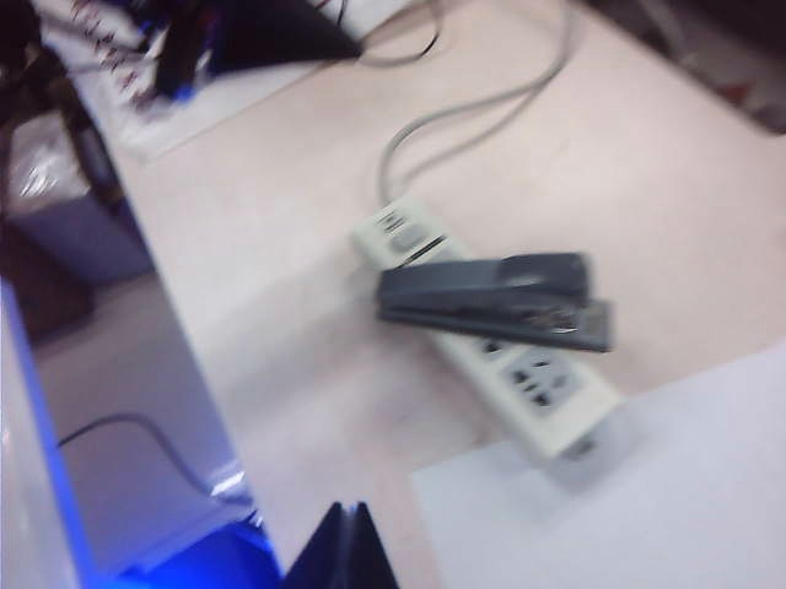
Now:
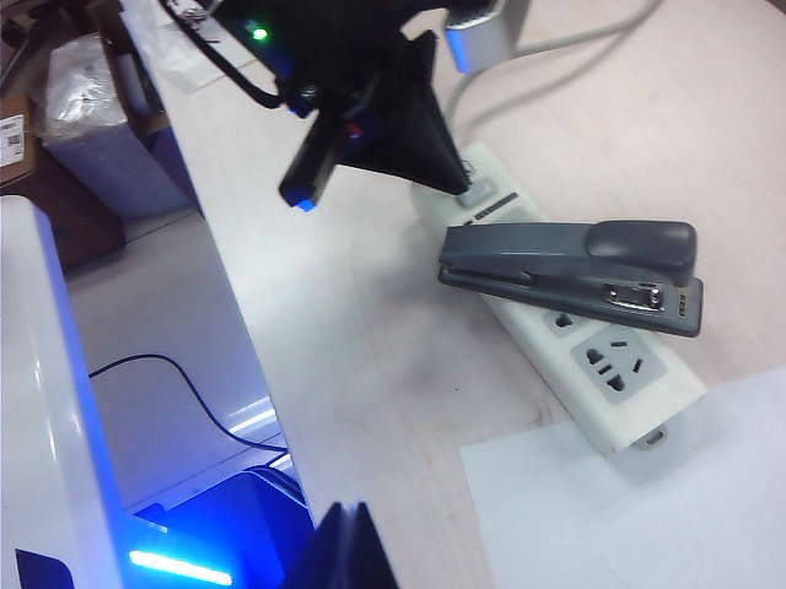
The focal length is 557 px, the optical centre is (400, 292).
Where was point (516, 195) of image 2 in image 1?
[443, 238]
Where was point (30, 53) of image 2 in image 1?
out of view
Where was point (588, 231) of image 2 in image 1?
[501, 266]
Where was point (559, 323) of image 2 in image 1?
[488, 349]
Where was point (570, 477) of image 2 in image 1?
[510, 491]
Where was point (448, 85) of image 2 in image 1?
[383, 144]
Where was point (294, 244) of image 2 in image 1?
[248, 297]
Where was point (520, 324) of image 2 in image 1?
[452, 353]
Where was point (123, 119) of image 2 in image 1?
[85, 190]
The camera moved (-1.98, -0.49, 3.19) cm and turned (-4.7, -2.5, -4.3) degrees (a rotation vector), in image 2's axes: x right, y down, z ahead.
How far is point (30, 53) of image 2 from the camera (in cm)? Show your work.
In image 1: out of view, so can't triangulate
Depth: about 130.4 cm
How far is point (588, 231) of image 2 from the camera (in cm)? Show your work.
In image 1: (501, 266)
Lens distortion: small
Corrected for the turn = (501, 266) rotated by (4.7, 2.5, 4.3) degrees = (531, 228)
Shift in x = 531 - 588 = -57 px
Pixels from centre = 531 - 400 = 131 px
Depth = (focal length * move right - pixels from centre * move ahead) / shift = (557 * (-1.98) - 131 * 3.19) / (-57) = (-1102.86 - 417.89) / (-57) = -1520.75 / (-57) = 26.7 cm
